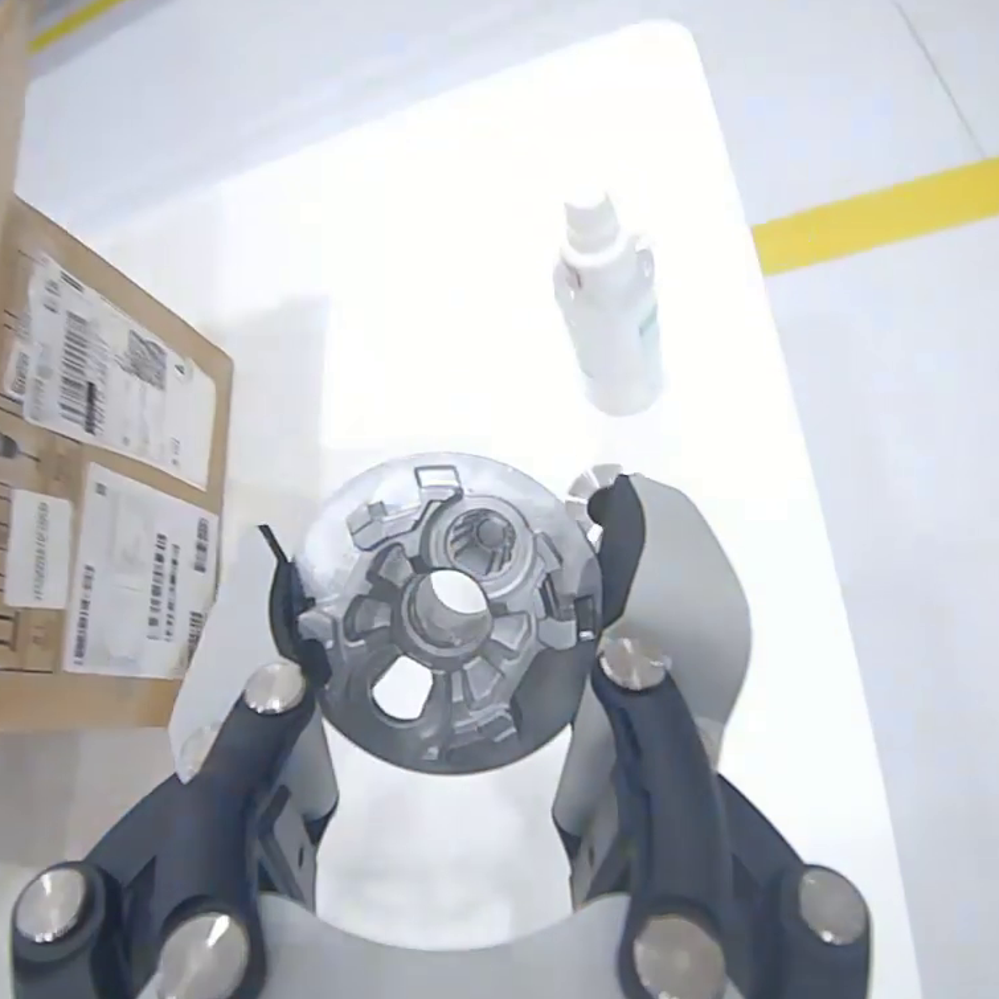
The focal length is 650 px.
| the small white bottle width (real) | 3.9 cm |
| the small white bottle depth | 24.7 cm |
